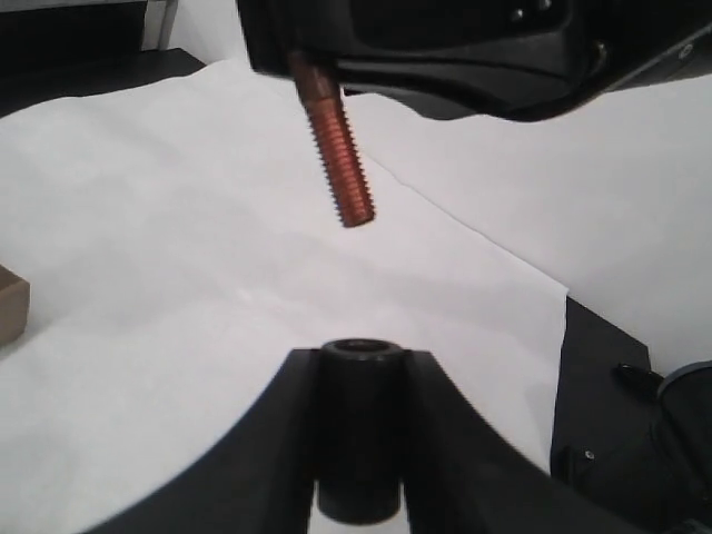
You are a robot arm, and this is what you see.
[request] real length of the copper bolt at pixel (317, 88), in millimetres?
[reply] 37 millimetres.
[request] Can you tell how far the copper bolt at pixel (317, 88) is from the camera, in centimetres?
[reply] 11.6 centimetres.
